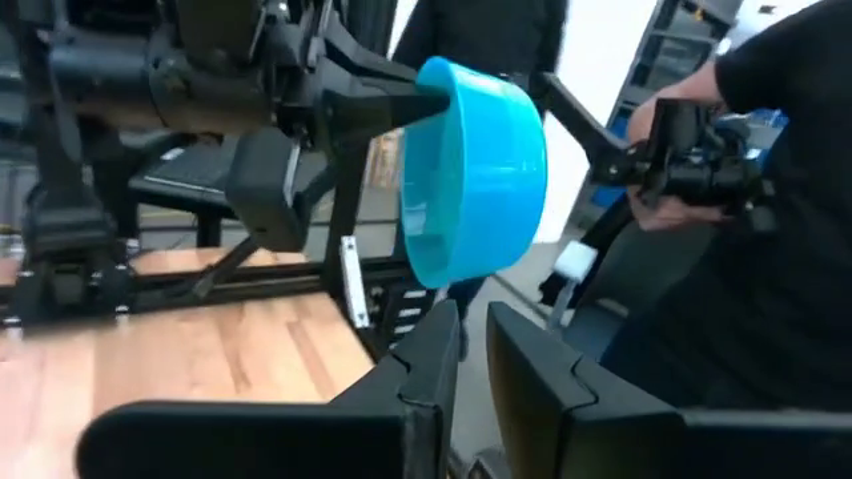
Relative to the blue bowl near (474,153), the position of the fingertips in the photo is lower.
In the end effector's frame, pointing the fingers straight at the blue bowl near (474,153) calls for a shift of 9 millimetres right and 28 millimetres up.
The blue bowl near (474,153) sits 100 millimetres from the gripper's fingertips.
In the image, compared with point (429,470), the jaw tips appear higher.
